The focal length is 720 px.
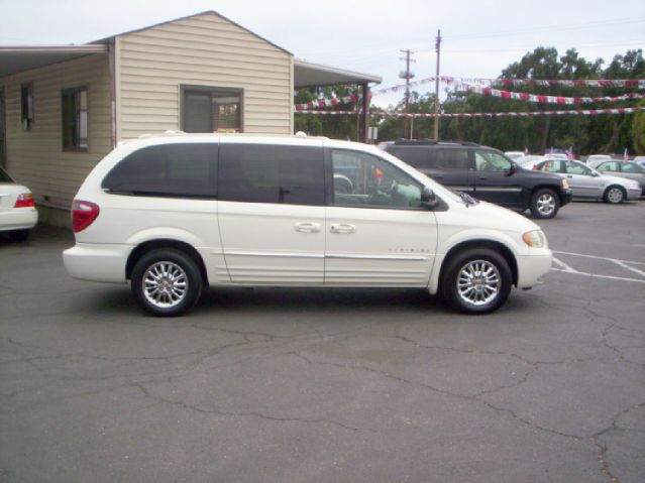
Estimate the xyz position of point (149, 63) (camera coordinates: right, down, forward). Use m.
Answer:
(-2.95, -3.06, 12.38)

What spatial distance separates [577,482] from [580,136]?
61.9m

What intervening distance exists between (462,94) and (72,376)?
67.4m

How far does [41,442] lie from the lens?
4332 mm

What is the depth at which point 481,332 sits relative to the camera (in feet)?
22.6

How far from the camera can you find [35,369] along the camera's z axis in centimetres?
568

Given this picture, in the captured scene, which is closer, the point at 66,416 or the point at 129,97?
the point at 66,416

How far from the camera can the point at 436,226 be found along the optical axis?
289 inches

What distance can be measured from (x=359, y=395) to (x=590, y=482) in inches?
68.4

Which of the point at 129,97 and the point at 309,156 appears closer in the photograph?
the point at 309,156

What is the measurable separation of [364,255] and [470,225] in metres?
1.14

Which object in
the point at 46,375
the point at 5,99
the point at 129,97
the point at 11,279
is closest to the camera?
the point at 46,375

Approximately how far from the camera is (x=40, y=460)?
409 cm

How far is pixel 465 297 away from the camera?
295 inches

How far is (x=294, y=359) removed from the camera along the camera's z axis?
5988mm

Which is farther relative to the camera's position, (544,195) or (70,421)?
(544,195)

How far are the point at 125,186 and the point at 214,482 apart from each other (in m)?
4.07

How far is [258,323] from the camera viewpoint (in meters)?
7.18

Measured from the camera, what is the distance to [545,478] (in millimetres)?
3928

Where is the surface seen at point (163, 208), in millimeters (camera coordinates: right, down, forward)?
(-1577, -329, 7160)

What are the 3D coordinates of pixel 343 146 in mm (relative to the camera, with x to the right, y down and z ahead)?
(219, -980, 7480)

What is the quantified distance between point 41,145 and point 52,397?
11421 mm

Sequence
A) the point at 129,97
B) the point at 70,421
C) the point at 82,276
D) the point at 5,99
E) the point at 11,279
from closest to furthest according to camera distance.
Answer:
the point at 70,421 → the point at 82,276 → the point at 11,279 → the point at 129,97 → the point at 5,99
